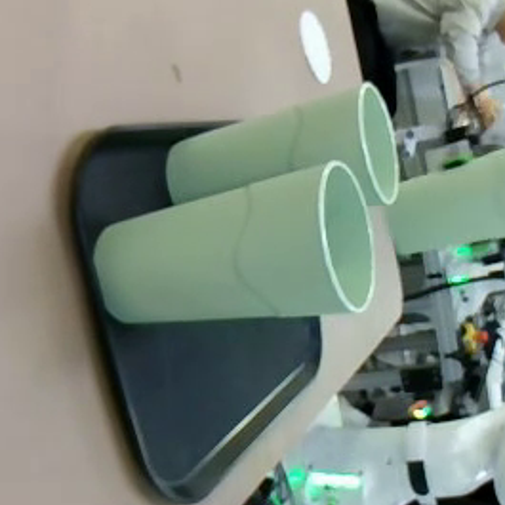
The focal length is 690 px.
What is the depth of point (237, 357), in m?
0.576
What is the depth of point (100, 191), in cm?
42.7
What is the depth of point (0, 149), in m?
0.347
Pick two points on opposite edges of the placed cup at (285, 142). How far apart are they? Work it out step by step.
True size ≈ 15.7 cm
Edges: (182, 142), (393, 144)
Apparent size = √((393 − 182)² + (144 − 142)²) = 211 px
